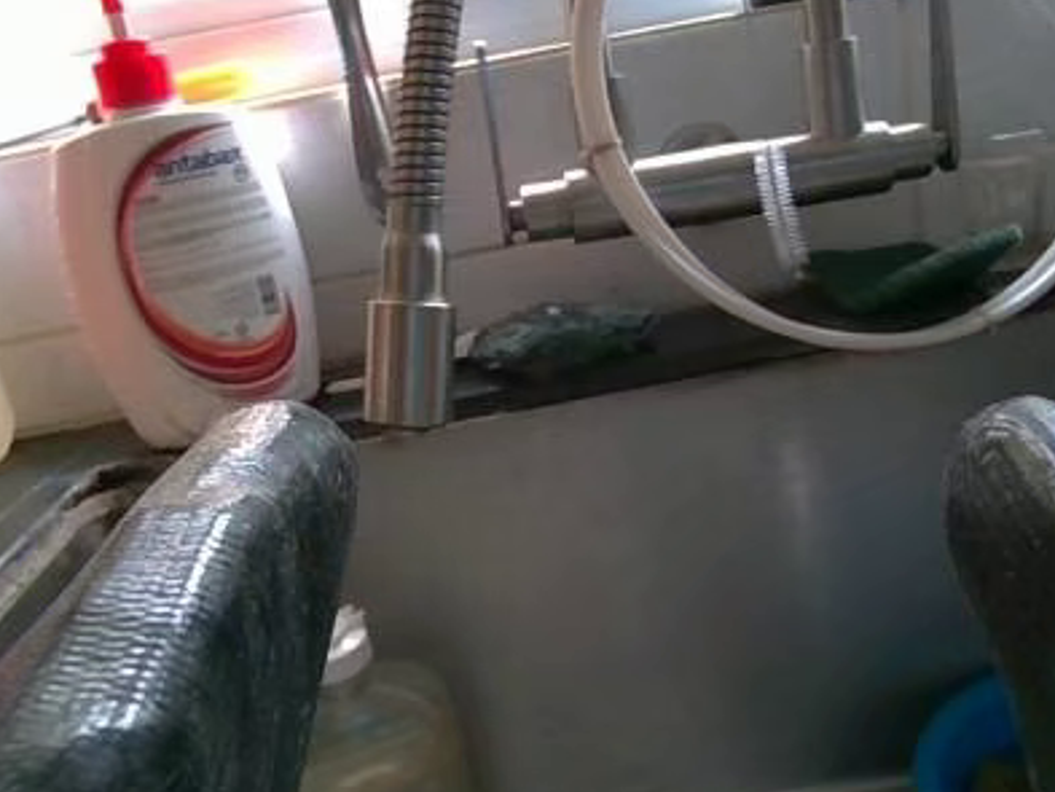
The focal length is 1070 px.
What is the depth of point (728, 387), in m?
0.445
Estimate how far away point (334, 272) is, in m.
0.486
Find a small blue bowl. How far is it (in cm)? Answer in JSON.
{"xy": [970, 734], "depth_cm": 46.2}
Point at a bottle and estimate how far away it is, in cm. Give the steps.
Position in the image: (183, 264)
Opposite edges: (61, 226), (271, 161)
Size in pixels = √((271 - 61)² + (226 - 161)²) = 220 px
Physical size ≈ 8.5 cm
Distance = focal length · physical size / size in pixels = 1070 · 8.5 / 220 = 41.3 cm
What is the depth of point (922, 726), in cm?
49.6
